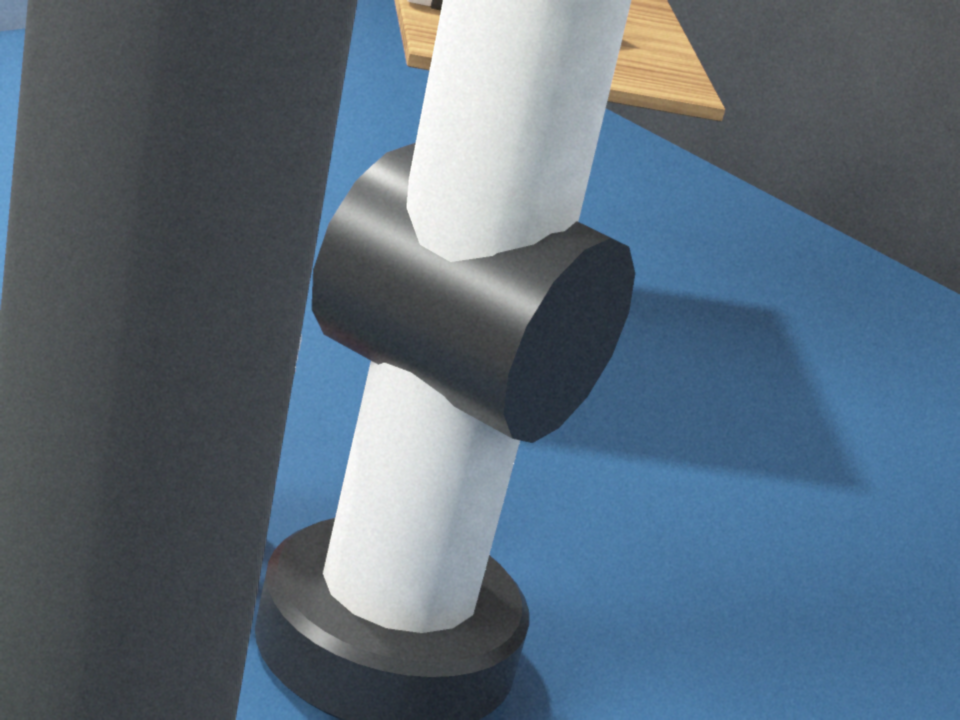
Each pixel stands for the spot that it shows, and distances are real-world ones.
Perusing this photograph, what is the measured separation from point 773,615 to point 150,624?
593 mm

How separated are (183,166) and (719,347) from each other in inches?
33.74

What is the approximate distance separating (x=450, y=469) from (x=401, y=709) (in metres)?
0.10

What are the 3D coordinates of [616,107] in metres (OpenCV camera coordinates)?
(0.097, -0.179, 1.478)

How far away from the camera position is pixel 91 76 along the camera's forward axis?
13.33 inches

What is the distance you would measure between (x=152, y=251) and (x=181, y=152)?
1.9 centimetres

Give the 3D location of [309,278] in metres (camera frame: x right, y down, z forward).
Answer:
(-0.031, -0.015, 0.385)

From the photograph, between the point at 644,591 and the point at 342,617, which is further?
the point at 644,591

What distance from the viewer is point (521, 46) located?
69.5 cm

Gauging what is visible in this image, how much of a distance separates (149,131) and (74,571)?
9.0cm

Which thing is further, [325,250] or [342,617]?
[342,617]

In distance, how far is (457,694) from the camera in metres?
0.81

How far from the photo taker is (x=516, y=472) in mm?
1007

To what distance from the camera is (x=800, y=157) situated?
138.5 centimetres

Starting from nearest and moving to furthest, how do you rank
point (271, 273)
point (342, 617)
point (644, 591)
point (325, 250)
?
point (271, 273) → point (325, 250) → point (342, 617) → point (644, 591)

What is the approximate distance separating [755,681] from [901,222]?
525mm

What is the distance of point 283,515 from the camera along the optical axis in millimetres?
928

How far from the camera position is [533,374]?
74.3 cm

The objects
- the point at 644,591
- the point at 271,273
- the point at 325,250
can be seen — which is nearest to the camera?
the point at 271,273

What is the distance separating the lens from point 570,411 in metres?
0.79

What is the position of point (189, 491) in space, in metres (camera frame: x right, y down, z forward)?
(-0.053, 0.024, 0.377)

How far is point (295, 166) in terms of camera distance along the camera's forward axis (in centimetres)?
35.5
